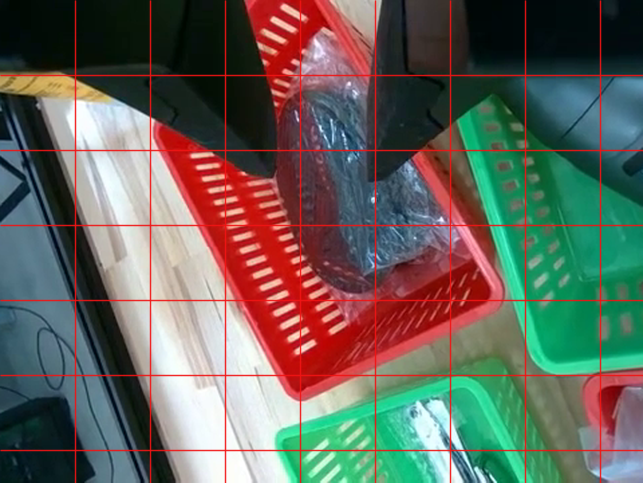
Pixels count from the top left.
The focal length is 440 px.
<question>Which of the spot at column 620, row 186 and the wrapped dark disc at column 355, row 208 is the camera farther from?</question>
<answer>The wrapped dark disc at column 355, row 208.</answer>
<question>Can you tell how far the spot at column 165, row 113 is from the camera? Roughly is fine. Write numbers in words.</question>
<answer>Seven centimetres.</answer>
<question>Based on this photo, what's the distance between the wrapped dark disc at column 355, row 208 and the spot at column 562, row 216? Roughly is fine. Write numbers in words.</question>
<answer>Nine centimetres.</answer>
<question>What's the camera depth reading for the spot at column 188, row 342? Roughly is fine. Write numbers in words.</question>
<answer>Thirty-three centimetres.</answer>
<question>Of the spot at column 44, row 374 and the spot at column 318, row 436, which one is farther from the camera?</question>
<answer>The spot at column 44, row 374.</answer>
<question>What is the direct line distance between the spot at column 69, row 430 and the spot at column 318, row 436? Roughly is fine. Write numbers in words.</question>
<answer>Two hundred sixty-four centimetres.</answer>
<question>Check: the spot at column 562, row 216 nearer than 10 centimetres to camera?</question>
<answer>No.</answer>
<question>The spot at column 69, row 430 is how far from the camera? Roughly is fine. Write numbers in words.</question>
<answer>Two hundred thirty-six centimetres.</answer>
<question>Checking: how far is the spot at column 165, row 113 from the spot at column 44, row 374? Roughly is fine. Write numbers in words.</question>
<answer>Two hundred eighty-six centimetres.</answer>
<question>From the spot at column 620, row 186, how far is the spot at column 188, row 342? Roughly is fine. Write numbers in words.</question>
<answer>Thirty centimetres.</answer>
